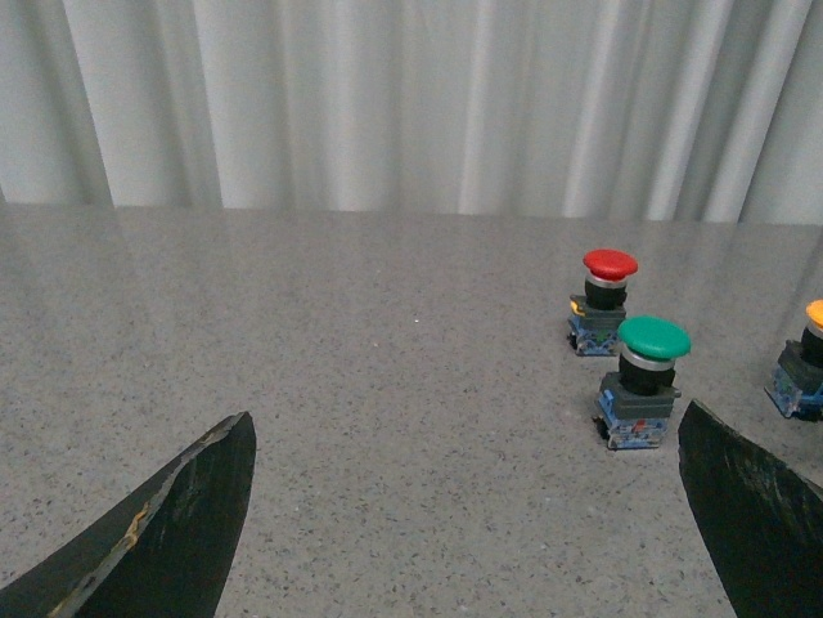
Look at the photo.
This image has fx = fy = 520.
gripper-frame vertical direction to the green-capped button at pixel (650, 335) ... down
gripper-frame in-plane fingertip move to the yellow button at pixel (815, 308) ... 236 millimetres to the right and 83 millimetres down
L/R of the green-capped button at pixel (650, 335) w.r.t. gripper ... right
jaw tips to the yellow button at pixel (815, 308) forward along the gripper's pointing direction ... 191 millimetres
